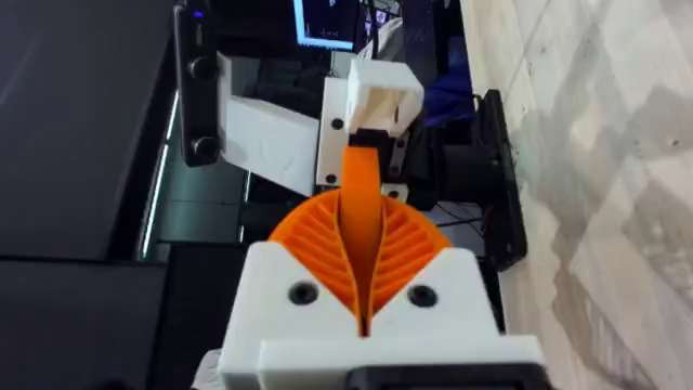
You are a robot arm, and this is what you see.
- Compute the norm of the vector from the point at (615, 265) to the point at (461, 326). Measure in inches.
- Around 8.4 inches.
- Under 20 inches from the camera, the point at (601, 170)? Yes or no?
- Yes
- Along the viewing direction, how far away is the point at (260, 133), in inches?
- Around 11.9 inches.
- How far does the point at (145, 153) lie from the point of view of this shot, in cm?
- The depth is 242.3 centimetres.
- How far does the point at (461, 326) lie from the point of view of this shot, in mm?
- That's 100 millimetres.
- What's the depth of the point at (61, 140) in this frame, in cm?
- That's 219.5 centimetres.
